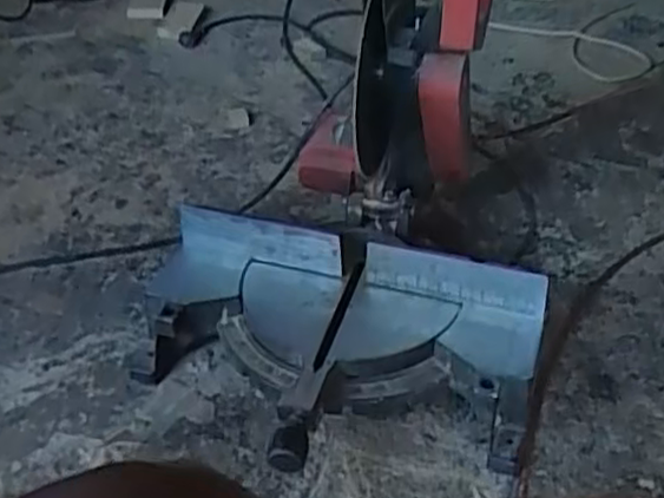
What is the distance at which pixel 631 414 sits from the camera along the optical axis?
35.87 inches

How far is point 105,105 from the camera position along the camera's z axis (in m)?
1.464

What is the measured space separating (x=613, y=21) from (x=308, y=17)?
2.023 ft

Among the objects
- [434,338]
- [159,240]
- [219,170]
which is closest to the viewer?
[434,338]

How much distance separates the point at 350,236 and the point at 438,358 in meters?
0.203

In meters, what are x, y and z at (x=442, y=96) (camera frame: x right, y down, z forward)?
(0.121, -0.167, 0.882)

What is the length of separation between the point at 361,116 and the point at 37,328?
48.6 cm

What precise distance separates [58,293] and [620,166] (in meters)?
0.841

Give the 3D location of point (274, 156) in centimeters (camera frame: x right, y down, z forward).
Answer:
(-9.2, -14.8, 130.7)

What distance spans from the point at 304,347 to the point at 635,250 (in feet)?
1.675

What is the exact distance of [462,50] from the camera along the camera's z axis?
2.813 ft

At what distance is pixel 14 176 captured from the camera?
1.282 metres

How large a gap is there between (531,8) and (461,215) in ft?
2.321

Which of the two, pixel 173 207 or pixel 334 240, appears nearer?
pixel 334 240

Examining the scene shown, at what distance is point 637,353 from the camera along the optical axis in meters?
0.972

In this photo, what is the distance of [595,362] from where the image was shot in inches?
37.96

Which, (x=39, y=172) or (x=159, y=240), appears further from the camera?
(x=39, y=172)

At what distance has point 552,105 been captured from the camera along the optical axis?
1413 mm

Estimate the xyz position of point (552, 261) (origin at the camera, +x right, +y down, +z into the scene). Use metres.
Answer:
(0.301, 0.017, 1.099)

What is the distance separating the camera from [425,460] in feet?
2.852

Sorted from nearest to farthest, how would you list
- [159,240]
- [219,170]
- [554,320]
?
[554,320] < [159,240] < [219,170]

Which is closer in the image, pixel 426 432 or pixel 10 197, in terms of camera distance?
pixel 426 432

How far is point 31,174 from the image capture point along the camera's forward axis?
1.307 m
